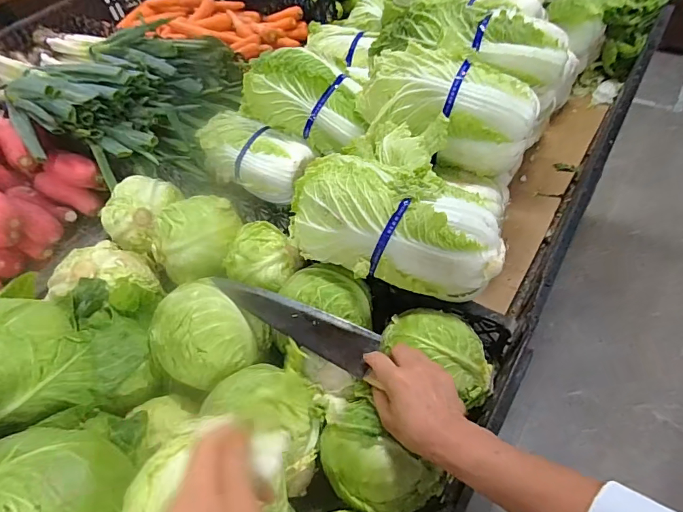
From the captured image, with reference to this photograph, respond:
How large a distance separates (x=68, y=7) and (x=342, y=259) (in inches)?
57.69

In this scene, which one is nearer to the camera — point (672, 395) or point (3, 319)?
point (3, 319)

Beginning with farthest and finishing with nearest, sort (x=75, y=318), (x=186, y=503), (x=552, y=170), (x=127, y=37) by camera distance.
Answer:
1. (x=127, y=37)
2. (x=552, y=170)
3. (x=75, y=318)
4. (x=186, y=503)

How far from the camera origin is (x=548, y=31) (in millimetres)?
717

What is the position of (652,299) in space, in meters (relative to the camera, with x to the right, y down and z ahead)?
(1.070, 0.148, 1.445)

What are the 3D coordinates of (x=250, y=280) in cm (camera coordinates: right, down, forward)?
(-13.6, 3.7, 64.8)

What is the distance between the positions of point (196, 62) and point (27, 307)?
71.9 cm

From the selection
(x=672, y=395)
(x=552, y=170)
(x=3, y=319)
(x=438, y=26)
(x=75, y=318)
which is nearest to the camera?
(x=3, y=319)

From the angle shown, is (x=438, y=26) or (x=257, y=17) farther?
(x=257, y=17)

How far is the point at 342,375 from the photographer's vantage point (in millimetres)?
561

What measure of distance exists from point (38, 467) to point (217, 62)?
89.1 cm

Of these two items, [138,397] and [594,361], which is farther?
[594,361]

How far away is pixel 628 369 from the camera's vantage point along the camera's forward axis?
147.3 cm

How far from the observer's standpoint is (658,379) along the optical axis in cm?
142.2

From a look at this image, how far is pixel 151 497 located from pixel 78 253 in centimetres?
45.8

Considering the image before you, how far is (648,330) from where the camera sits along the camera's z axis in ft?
4.758

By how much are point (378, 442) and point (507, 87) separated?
53.2 centimetres

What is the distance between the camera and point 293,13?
4.388ft

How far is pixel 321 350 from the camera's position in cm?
53.6

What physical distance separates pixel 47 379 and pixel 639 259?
1725 millimetres

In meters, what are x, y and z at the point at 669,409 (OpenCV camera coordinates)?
(1.082, 0.506, 1.388)

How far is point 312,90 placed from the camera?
2.582ft

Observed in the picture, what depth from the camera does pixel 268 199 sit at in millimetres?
825
